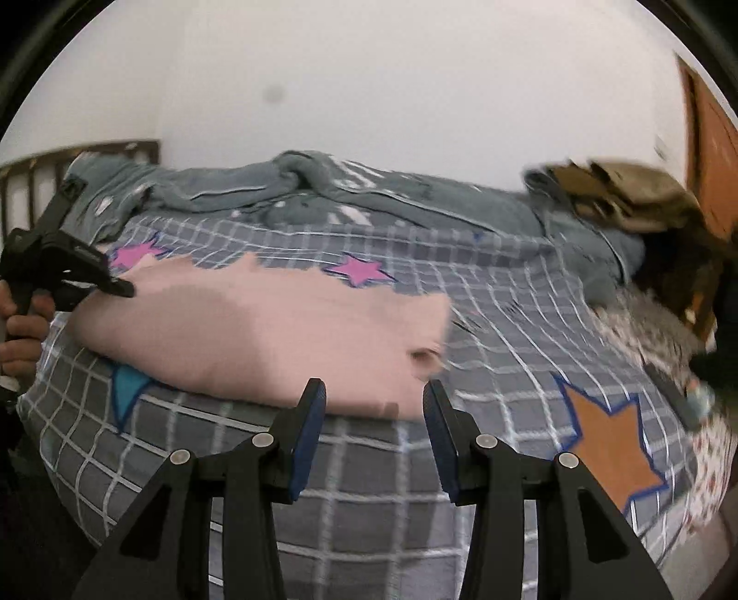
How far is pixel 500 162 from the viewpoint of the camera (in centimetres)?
80.8

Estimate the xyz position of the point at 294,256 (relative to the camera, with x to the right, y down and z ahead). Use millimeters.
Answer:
(-142, -104, 487)

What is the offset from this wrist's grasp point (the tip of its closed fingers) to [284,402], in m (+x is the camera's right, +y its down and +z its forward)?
(-0.060, 0.021, 0.045)

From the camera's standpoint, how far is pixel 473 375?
0.747 ft

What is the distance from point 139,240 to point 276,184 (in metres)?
0.347

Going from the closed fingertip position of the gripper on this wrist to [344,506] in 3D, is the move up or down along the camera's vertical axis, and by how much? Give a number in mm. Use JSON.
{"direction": "down", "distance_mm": 75}

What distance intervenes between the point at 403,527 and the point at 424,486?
0.099 ft

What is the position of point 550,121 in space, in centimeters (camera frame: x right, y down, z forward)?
(64.1, -70.9, 71.0)

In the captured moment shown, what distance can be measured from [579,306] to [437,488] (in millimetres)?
459

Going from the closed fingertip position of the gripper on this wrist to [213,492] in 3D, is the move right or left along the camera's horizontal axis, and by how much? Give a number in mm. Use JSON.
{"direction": "left", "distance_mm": 48}

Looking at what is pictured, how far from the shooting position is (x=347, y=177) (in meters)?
0.660

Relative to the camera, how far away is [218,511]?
4.43 inches

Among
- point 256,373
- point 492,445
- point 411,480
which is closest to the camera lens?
point 492,445

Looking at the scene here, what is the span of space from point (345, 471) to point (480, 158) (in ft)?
3.227

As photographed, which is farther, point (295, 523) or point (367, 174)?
point (367, 174)

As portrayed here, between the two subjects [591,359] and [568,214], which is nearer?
[591,359]

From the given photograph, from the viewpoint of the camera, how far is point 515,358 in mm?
260

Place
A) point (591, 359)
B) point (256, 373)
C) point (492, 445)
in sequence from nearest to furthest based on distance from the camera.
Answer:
point (492, 445) → point (256, 373) → point (591, 359)

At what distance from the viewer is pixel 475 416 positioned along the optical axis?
0.632ft

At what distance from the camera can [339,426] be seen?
0.181m

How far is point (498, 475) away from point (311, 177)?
64.0 cm

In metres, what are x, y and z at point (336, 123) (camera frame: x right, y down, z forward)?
(-0.129, -0.658, 0.810)

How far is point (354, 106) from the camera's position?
776 millimetres

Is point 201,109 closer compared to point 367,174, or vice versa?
point 367,174

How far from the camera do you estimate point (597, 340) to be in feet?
1.118

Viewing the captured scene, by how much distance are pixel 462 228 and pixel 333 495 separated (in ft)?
1.727

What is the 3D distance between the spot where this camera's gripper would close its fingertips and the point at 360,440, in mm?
65
